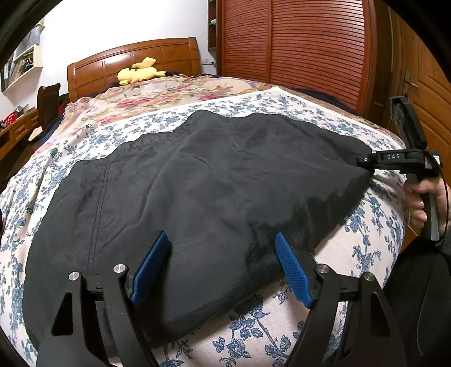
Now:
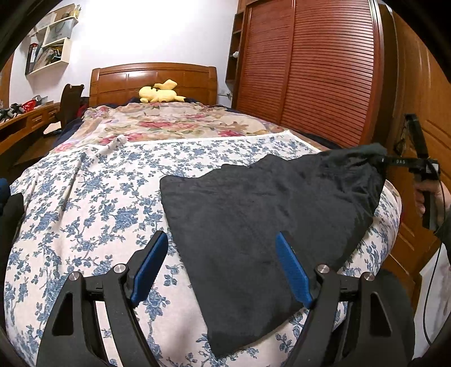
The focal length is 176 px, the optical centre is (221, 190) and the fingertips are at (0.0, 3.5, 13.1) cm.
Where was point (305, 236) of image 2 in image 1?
[296, 211]
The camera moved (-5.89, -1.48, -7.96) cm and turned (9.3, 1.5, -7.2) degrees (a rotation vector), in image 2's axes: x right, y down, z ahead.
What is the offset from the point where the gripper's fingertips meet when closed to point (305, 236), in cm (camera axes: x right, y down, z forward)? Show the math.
In image 1: (296, 211)
Lens distortion: too large to triangulate
Estimated depth ≈ 23.1 cm
Right of the camera ≈ 12.4 cm
Down from the camera ≈ 6.7 cm
From the fingertips = (right, down, depth) − fingertips = (12.4, 6.7, 23.1) − (0.0, 3.5, 13.1) = (12.4, 3.2, 10.0) cm
If I closed now, would that point be between the fingertips? no
